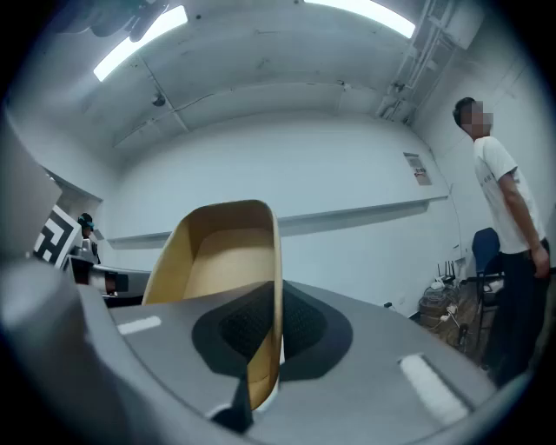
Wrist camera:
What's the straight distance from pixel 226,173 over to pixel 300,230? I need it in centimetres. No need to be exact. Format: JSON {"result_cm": 106}
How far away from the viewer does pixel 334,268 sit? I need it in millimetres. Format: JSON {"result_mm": 1236}
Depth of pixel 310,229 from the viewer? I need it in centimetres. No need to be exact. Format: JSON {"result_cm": 137}
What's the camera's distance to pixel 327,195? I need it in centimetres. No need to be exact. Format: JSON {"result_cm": 129}
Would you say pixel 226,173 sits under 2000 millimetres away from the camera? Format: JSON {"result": true}
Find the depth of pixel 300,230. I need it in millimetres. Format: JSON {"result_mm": 1374}
